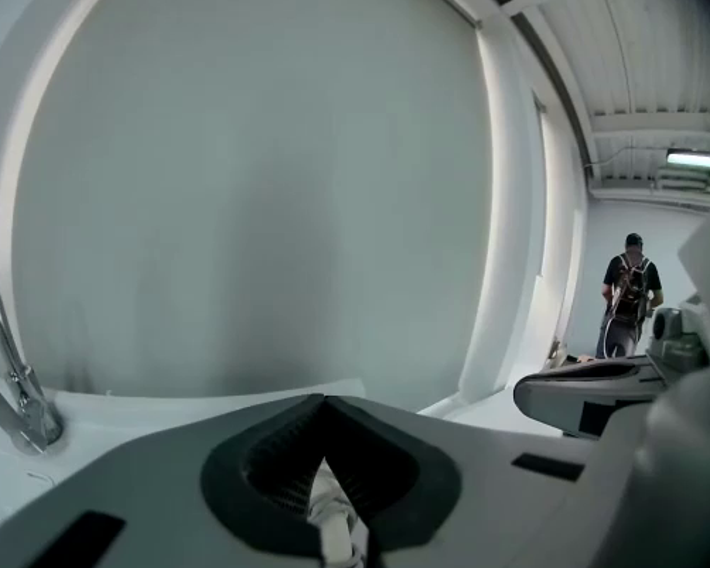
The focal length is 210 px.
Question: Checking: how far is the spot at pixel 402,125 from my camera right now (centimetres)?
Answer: I'd estimate 51.5 cm.

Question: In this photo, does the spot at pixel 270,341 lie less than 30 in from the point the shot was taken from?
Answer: yes

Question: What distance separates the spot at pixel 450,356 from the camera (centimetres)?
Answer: Roughly 84.5 cm.

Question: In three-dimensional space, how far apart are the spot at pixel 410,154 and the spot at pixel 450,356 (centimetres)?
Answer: Roughly 75.8 cm.

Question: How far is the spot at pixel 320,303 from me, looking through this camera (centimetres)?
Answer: Around 47.3 cm.

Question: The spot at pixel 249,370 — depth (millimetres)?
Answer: About 408 mm.

